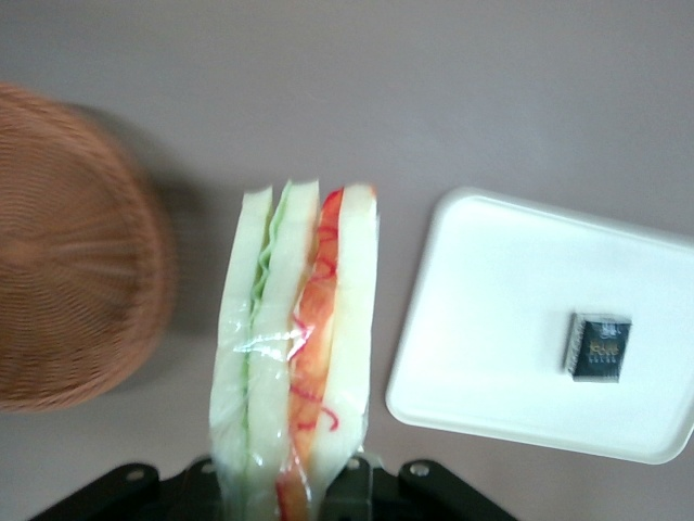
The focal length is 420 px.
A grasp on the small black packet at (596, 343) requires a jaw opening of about 6.3 cm.
